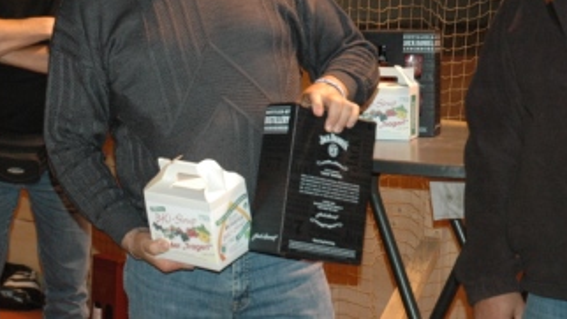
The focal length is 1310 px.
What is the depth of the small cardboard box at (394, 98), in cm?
342.5
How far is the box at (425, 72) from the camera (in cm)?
351.9
